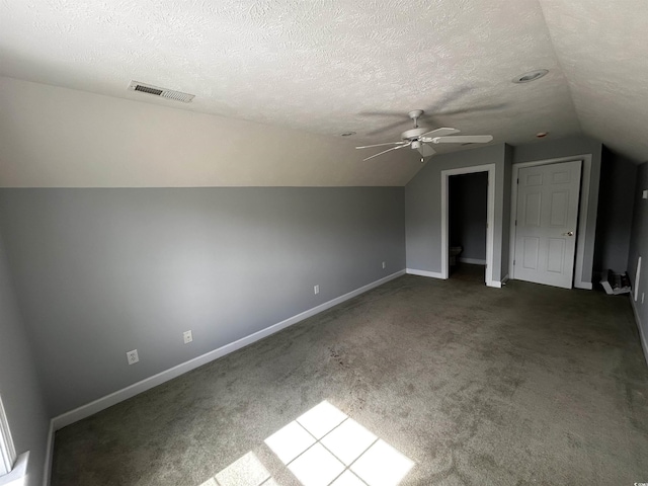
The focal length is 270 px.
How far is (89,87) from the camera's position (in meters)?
1.60

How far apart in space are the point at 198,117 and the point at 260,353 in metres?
2.34

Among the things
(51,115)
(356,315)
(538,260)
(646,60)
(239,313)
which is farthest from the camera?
(538,260)

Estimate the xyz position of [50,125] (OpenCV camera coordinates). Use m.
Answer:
(-1.70, -0.73, 1.67)

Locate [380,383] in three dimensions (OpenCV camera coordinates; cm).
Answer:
(49, 123, 237)

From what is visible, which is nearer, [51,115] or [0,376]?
[0,376]

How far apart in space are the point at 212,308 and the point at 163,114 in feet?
5.99

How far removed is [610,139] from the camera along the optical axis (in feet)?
10.6

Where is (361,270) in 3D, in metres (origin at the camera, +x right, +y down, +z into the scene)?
(0.65, 0.48, 4.62)

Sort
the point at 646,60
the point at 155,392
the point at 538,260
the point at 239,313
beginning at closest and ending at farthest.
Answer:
the point at 646,60, the point at 155,392, the point at 239,313, the point at 538,260

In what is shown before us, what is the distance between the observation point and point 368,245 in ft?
15.4

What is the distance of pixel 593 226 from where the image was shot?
13.1 feet

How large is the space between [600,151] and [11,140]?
6188 millimetres

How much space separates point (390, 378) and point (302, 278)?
1721 mm

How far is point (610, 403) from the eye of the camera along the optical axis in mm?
1980

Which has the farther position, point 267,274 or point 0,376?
point 267,274

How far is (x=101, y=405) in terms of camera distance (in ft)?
7.26

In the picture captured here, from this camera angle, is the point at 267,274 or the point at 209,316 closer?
the point at 209,316

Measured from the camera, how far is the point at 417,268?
18.0 feet

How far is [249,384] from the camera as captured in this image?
2.44 m

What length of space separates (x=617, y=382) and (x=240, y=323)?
3448mm

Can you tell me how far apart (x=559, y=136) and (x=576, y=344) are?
280 cm

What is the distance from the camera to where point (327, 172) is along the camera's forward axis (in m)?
3.64
